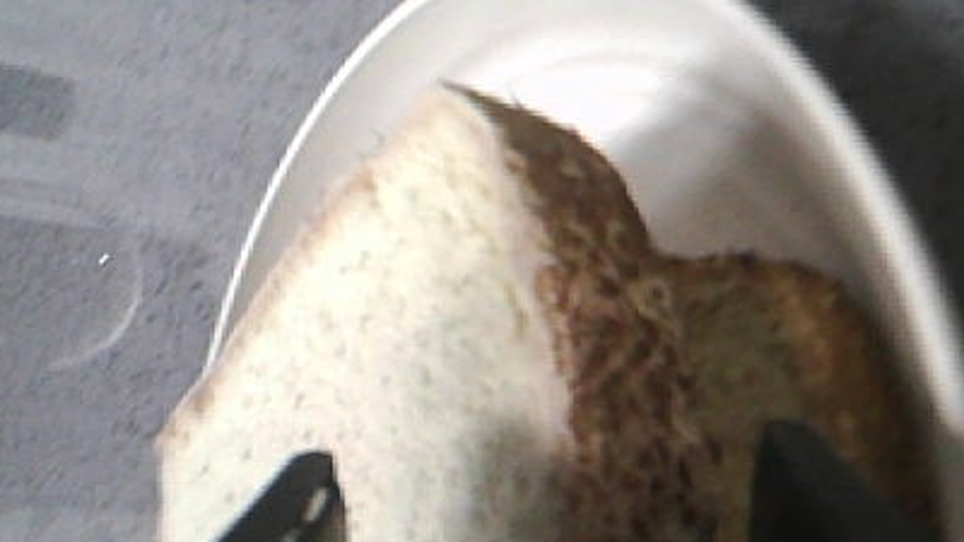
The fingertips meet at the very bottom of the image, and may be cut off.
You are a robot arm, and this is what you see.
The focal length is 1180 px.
In the end effector frame, what up/down move lines me up with the bread seen at (533, 393)?
Up 0.8 centimetres.
Which side of the fingers is the bread seen at (533, 393) on, and how far over?
Left 0.3 centimetres.
Could you estimate how far the bread seen at (533, 393) is from the camera?
Options: 23.5 centimetres | 6.7 centimetres | 12.5 centimetres
12.5 centimetres
